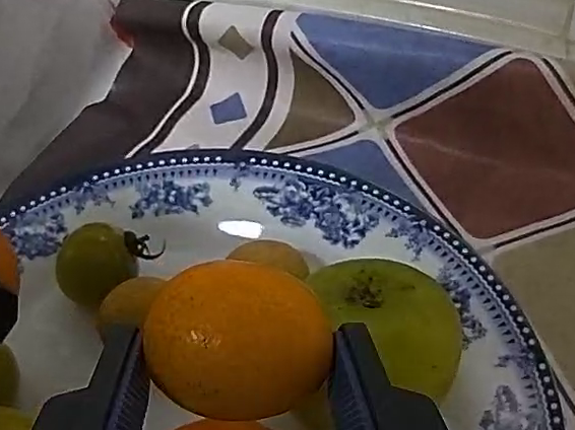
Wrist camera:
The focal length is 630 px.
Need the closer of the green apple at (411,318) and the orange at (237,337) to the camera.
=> orange
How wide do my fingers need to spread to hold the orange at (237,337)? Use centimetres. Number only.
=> 3.5
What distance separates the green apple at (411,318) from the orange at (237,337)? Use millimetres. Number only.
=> 53
